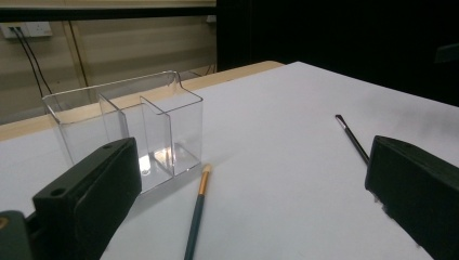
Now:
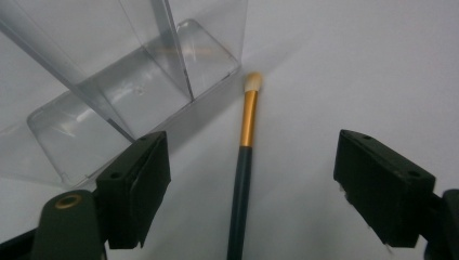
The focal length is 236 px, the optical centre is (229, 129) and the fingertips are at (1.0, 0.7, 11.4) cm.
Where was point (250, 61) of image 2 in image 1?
[206, 161]
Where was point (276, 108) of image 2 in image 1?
[220, 181]
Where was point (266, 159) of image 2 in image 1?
[213, 207]
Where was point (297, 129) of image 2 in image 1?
[231, 190]
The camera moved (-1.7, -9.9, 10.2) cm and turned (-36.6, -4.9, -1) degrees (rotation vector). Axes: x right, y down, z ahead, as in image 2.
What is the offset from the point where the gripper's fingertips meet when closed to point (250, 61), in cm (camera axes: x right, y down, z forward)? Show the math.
In image 1: (206, 161)
Lens distortion: small
Corrected for the turn = (206, 161) rotated by (36.6, 4.9, 1) degrees = (226, -1)
Shift in y = -1 - 61 = -62 px
Pixels from centre = -1 - 129 = -130 px
Depth = (focal length * move down - pixels from centre * move ahead) / shift = (236 * (-9.9) - (-130) * 10.2) / (-62) = (-2336.4 - (-1326)) / (-62) = -1010.4 / (-62) = 16.3 cm
Right of the camera = (x - centre x) * depth / focal length = (250 - 229) * 16.3 / 236 = 1.5 cm
Down from the camera = (y - centre y) * depth / focal length = (61 - 129) * 16.3 / 236 = -4.7 cm
From the fingertips = (right, down, depth) - fingertips = (1.5, -4.7, 16.3) - (1.0, 0.7, 11.4) = (0.5, -5.4, 4.9) cm
Would closing now pinch that exact spot? no
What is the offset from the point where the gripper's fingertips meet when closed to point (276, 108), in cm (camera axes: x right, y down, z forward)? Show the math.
In image 1: (220, 181)
Lens distortion: small
Corrected for the turn = (220, 181) rotated by (36.6, 4.9, 1) degrees = (241, 23)
Shift in y = 23 - 108 = -85 px
Pixels from centre = 23 - 129 = -106 px
Depth = (focal length * move down - pixels from centre * move ahead) / shift = (236 * (-9.9) - (-106) * 10.2) / (-85) = (-2336.4 - (-1081.2)) / (-85) = -1255.2 / (-85) = 14.8 cm
Right of the camera = (x - centre x) * depth / focal length = (276 - 229) * 14.8 / 236 = 2.9 cm
Down from the camera = (y - centre y) * depth / focal length = (108 - 129) * 14.8 / 236 = -1.3 cm
From the fingertips = (right, down, depth) - fingertips = (2.9, -1.3, 14.8) - (1.0, 0.7, 11.4) = (1.9, -2.0, 3.4) cm
Would closing now pinch that exact spot? no
